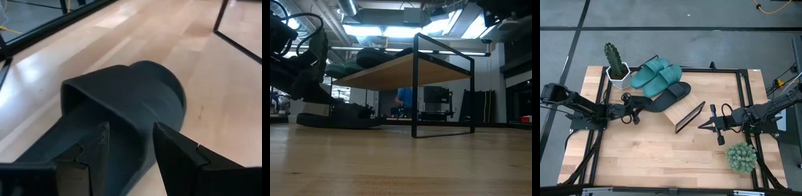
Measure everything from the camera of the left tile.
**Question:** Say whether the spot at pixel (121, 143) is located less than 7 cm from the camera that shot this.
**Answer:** no

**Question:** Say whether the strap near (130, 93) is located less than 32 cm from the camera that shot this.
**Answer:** yes

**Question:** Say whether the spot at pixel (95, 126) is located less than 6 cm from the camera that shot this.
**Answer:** no

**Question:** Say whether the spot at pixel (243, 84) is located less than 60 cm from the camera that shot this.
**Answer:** yes

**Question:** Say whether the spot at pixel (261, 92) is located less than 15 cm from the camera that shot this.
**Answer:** no

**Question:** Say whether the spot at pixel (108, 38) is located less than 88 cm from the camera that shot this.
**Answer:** yes

